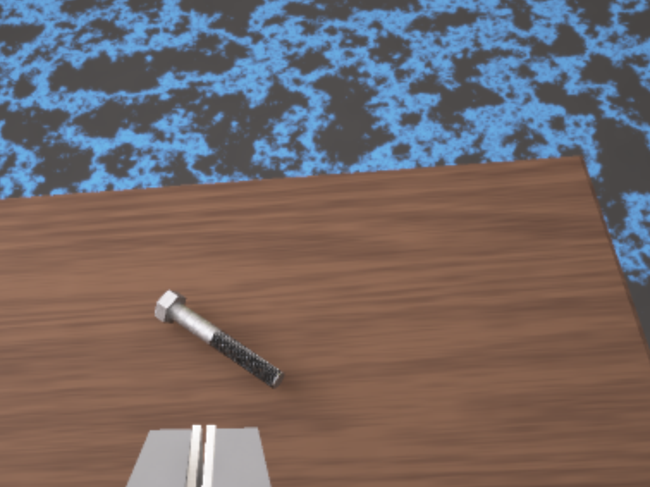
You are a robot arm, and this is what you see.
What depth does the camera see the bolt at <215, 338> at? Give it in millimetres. 198 mm.
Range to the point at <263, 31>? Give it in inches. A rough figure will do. 47 in.
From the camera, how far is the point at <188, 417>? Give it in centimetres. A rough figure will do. 19 cm.
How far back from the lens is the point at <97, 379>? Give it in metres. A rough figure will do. 0.20 m.
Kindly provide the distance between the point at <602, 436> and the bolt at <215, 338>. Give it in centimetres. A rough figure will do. 9 cm.
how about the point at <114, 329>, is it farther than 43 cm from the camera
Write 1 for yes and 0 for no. 0
